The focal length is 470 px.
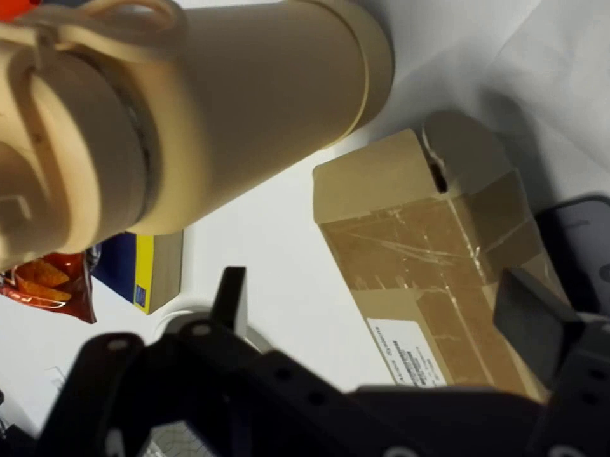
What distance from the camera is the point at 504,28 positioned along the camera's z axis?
28.0 centimetres

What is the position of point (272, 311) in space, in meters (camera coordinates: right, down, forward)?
(-0.034, 0.086, 0.477)

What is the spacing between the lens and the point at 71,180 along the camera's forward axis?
148 mm

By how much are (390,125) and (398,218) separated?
0.091 metres

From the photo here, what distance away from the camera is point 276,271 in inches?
17.84

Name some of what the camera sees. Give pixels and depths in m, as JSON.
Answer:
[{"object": "white label", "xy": [412, 355], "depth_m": 0.329}]

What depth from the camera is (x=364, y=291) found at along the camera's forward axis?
1.101 ft

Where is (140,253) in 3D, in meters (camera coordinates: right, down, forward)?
(-0.170, 0.026, 0.474)

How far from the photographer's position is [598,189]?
0.948 ft

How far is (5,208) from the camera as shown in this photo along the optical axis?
139 mm

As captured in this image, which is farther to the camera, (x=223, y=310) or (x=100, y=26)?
(x=100, y=26)

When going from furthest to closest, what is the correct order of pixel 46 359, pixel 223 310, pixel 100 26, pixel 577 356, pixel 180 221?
pixel 46 359 > pixel 180 221 > pixel 100 26 > pixel 223 310 > pixel 577 356

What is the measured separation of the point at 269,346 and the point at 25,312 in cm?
54.9

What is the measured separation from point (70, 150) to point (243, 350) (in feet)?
0.289

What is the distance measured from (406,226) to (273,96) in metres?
0.115

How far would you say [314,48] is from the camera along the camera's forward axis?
23.8 cm

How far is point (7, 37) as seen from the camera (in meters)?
0.143

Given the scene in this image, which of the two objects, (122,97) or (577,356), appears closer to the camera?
(577,356)
